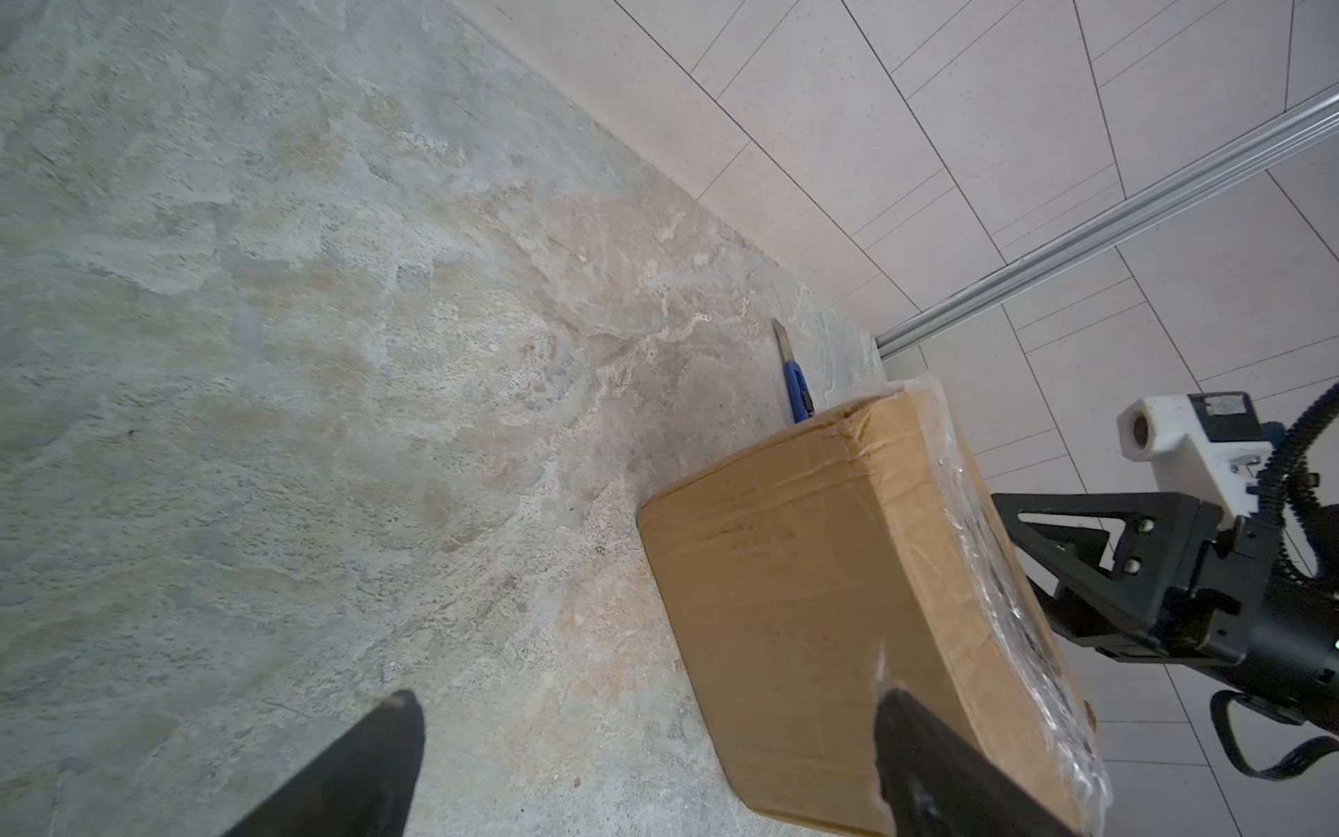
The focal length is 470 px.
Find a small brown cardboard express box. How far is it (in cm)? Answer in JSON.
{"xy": [811, 570], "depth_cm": 22.7}
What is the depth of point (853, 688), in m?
0.219
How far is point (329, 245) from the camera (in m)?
0.237
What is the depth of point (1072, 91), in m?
0.486
